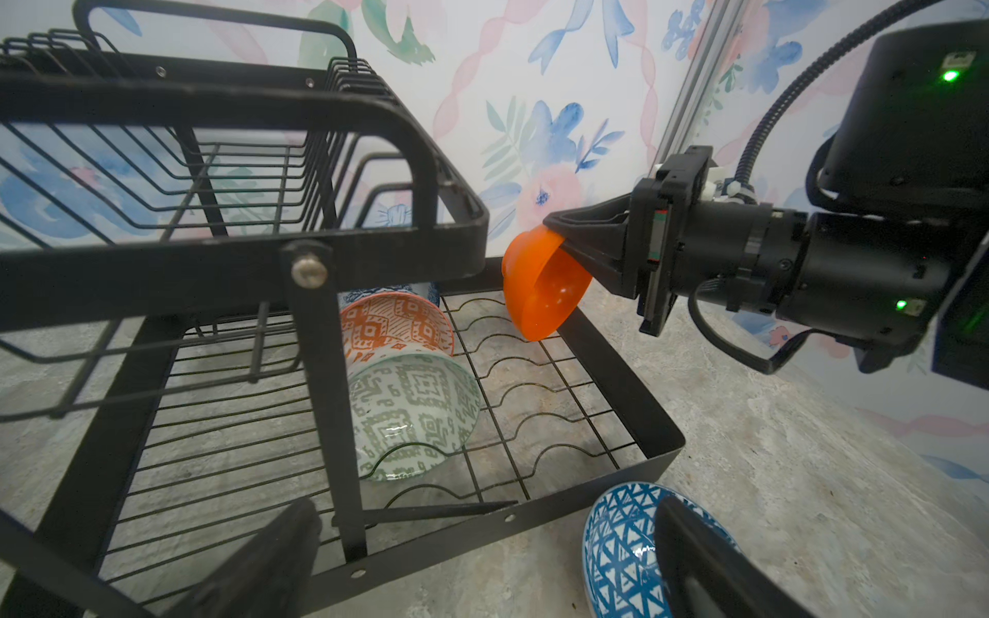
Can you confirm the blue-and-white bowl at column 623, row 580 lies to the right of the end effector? Yes.
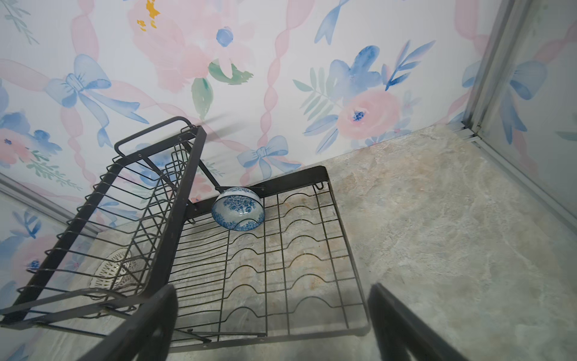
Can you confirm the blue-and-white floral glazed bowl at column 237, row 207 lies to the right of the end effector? No.
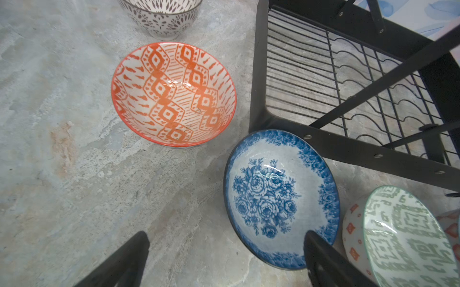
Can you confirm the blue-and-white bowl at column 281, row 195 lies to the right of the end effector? Yes.
